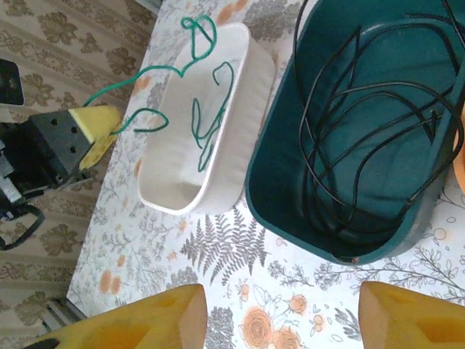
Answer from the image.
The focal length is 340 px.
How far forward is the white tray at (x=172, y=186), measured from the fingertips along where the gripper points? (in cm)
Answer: 36.1 cm more.
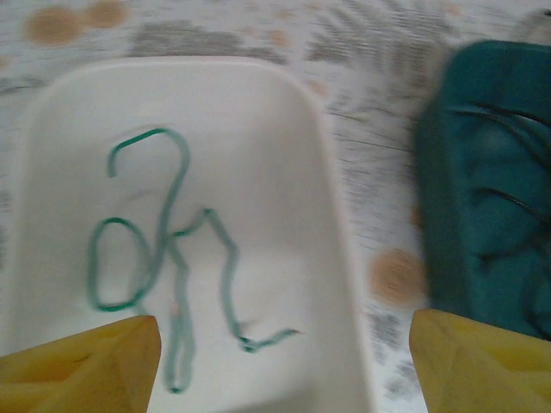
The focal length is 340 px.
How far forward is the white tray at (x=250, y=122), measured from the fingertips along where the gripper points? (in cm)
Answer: 16.4 cm more.
